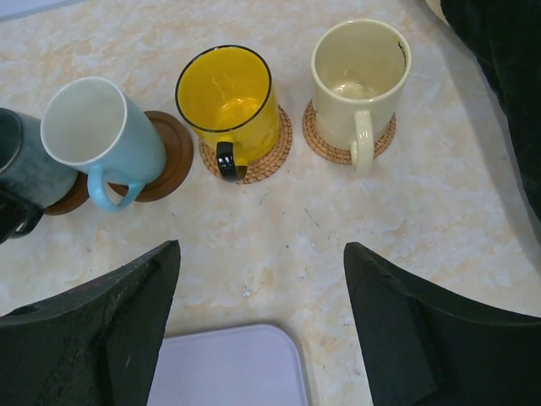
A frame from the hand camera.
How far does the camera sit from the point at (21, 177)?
approximately 31.2 cm
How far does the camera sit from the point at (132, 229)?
approximately 37.1 cm
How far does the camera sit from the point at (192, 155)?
approximately 38.0 cm
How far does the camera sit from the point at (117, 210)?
approximately 29.4 cm
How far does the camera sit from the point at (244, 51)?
approximately 29.7 cm
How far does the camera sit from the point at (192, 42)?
approximately 42.3 cm
